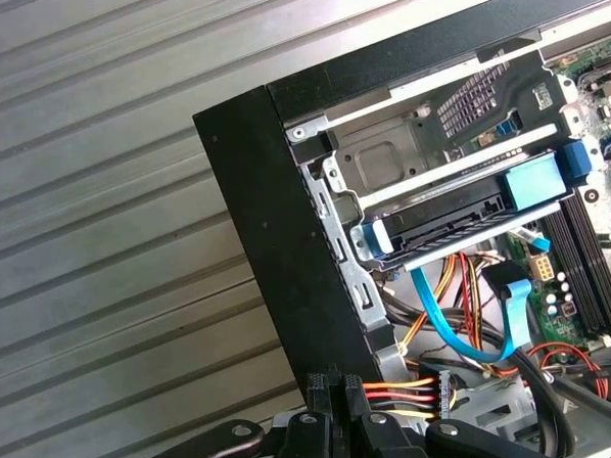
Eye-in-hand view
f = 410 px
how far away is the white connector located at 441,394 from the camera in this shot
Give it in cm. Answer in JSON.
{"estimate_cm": 17.6}
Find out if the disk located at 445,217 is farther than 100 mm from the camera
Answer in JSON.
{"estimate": true}
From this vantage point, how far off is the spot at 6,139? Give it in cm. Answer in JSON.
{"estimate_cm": 36.0}
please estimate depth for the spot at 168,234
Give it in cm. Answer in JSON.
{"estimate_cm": 35.9}
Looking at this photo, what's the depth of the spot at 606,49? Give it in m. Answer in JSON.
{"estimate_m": 0.348}
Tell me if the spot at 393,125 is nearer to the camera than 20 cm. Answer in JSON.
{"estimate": false}
